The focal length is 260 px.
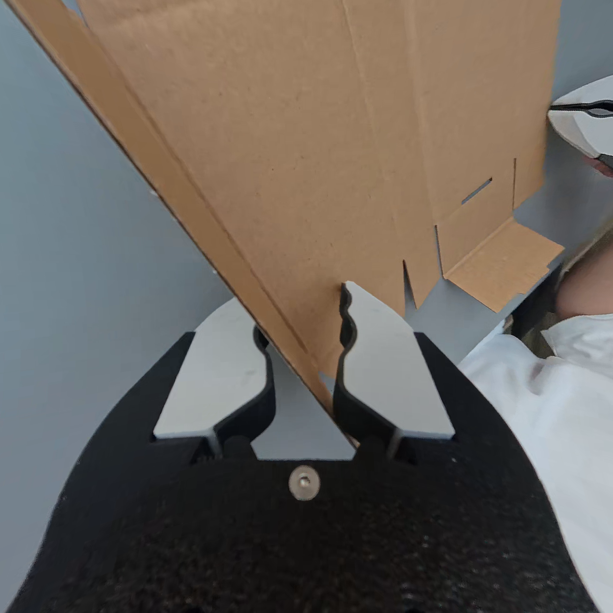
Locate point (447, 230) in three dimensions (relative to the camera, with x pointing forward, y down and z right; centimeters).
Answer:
(21.6, -6.4, 11.9)

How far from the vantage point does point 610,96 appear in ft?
0.650

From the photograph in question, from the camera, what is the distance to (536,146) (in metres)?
0.238

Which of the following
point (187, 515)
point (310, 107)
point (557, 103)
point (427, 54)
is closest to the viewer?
point (187, 515)

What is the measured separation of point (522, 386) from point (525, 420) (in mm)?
47

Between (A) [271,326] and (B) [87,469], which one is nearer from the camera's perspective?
(B) [87,469]

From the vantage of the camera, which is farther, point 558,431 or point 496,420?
point 558,431

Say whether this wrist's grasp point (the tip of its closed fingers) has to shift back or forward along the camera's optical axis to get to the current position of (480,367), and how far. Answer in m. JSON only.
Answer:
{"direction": "forward", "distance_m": 0.217}

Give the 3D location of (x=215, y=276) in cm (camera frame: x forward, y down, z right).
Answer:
(13.5, -1.6, -4.8)

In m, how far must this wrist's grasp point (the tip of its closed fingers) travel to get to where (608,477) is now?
0.402

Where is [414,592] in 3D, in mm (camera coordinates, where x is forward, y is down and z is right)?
(37, 41, 16)

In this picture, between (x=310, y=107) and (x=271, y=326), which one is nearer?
(x=271, y=326)

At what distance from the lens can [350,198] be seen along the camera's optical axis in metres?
0.152

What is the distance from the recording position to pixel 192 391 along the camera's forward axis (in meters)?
0.071

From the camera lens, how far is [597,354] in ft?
1.248

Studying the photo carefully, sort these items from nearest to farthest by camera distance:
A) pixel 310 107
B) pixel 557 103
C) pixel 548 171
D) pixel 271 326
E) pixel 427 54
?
pixel 271 326, pixel 310 107, pixel 427 54, pixel 557 103, pixel 548 171

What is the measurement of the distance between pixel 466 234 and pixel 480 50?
124 millimetres

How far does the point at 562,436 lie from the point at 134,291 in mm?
450

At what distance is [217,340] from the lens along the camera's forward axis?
0.088m

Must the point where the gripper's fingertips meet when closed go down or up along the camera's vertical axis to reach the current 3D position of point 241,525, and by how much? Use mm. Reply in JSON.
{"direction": "down", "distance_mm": 48}

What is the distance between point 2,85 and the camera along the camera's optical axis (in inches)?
3.20

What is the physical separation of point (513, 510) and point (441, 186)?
0.203 m

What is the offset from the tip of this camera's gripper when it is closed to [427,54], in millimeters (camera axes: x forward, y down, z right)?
(6, -135, 71)

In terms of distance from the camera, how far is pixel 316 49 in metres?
0.117

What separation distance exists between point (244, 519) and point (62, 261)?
0.387ft

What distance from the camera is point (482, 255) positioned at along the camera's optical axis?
0.803ft

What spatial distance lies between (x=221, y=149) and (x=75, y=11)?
0.051m
